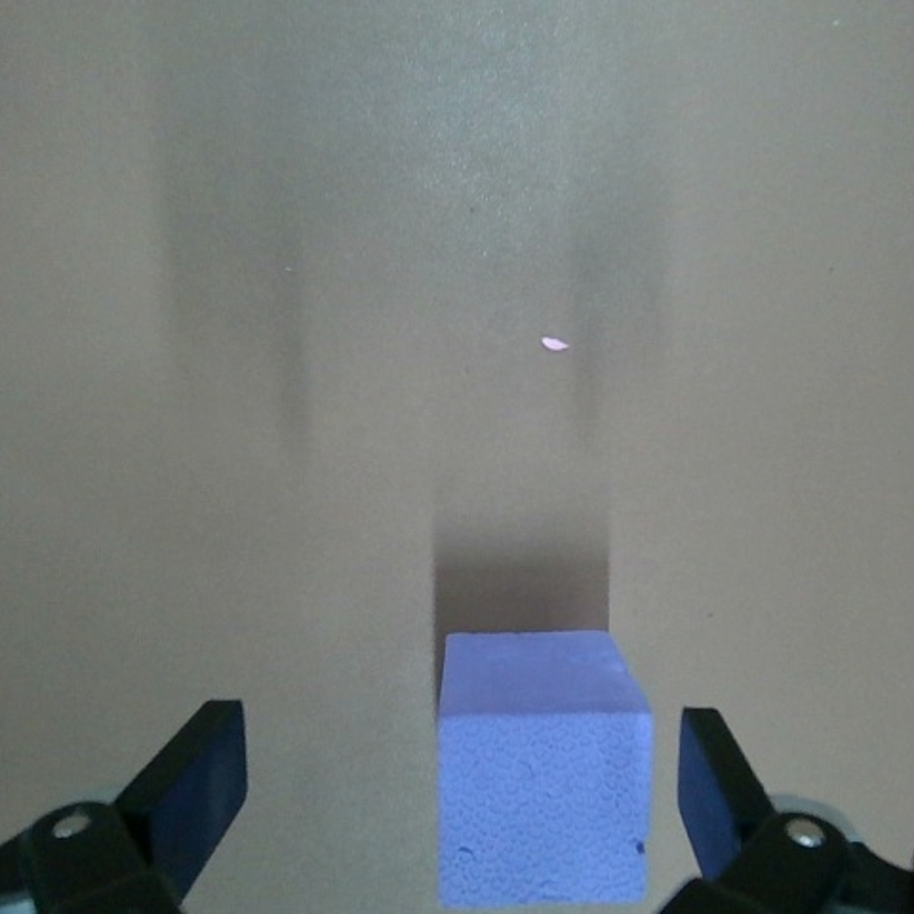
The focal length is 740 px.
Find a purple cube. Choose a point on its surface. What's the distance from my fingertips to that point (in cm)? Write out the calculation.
Where the fingertips would meet: at (464, 744), depth ≈ 16.4 cm
Purple cube: at (537, 764), depth ≈ 20.3 cm
Forward = object depth - fingertip depth = 20.3 - 16.4 = 3.9 cm
Right of the fingertips ≈ 1.8 cm
Down from the fingertips ≈ 2.0 cm
Distance = √(forward² + right² + down²) = √(3.9² + 1.8² + 2.0²) = 4.7 cm
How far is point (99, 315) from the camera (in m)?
0.240
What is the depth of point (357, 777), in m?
0.266
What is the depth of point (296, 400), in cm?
24.7
